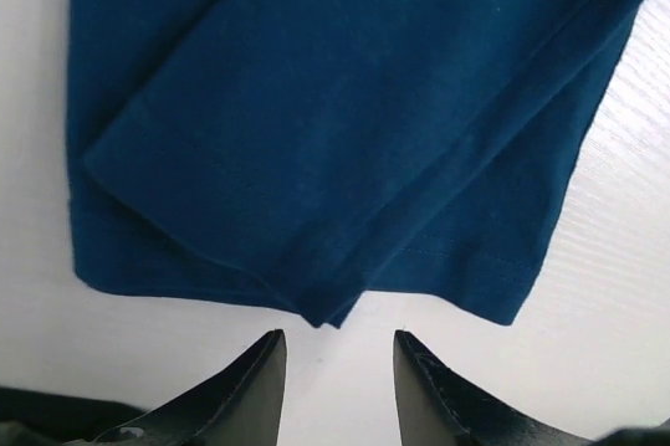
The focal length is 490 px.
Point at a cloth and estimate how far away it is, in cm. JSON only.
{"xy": [289, 144], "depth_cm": 13.1}
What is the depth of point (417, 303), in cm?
20.1
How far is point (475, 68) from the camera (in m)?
0.130
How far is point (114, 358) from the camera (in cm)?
19.0
